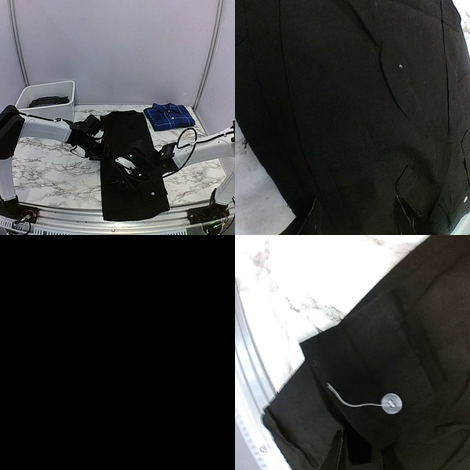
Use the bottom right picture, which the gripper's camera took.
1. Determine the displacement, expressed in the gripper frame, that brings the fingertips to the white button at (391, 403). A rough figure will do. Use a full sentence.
In gripper coordinates, the offset from the fingertips to the white button at (391, 403) is 0.03 m right, 0.01 m up and 0.02 m forward.
